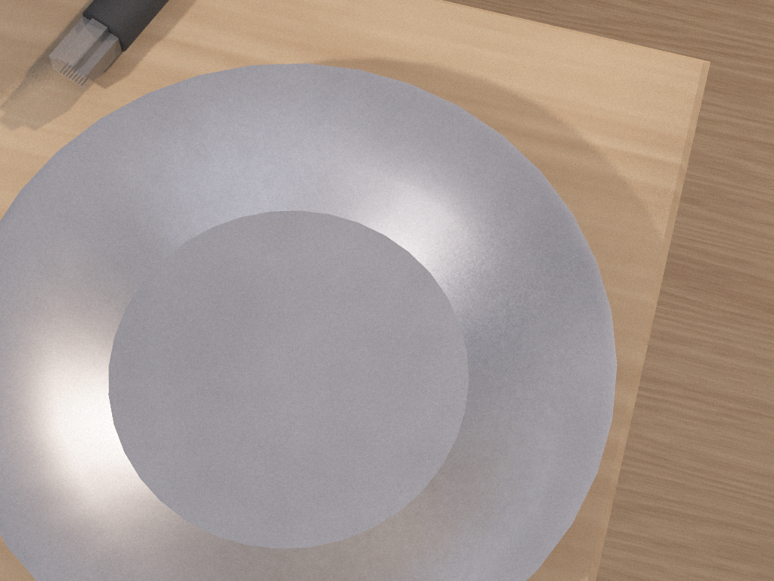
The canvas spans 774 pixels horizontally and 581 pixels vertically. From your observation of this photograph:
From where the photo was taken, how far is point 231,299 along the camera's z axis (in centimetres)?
46.3

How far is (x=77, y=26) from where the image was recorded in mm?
486

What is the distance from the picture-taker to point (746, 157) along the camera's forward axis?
135.7cm

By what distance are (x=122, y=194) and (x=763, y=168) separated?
953mm

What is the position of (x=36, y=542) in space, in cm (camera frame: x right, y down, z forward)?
(-8.0, 5.8, 42.4)

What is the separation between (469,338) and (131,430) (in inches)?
3.37

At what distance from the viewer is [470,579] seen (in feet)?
1.39

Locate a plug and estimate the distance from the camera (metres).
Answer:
(101, 38), 0.484 metres

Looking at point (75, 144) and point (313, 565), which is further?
point (75, 144)

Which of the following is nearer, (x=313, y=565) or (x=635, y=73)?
(x=313, y=565)

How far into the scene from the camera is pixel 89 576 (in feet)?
1.39

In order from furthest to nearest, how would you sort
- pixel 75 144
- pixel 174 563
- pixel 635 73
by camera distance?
pixel 635 73
pixel 75 144
pixel 174 563

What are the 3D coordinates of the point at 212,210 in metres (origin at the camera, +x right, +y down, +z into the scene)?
(-0.044, -0.020, 0.471)

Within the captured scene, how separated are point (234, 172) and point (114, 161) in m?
0.03

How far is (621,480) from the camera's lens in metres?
1.26

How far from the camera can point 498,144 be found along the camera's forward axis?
46.5 centimetres

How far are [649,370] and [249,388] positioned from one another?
0.86 meters

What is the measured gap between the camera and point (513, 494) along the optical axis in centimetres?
43.5
